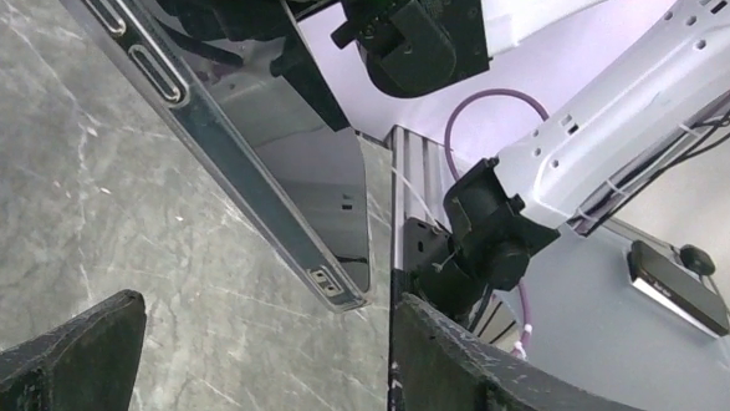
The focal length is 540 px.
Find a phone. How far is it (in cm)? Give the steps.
Location: (662, 279)
Edge pixels: (629, 257), (729, 322)
Apparent span = √((729 − 629)² + (322 − 257)²) = 119 px
Actual span ≈ 15.7 cm
Distance from the camera = focal length × actual span ÷ apparent span = 540 × 15.7 ÷ 119 = 71.2 cm
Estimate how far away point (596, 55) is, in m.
0.635
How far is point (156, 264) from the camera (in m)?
0.434
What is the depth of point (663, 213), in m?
0.940
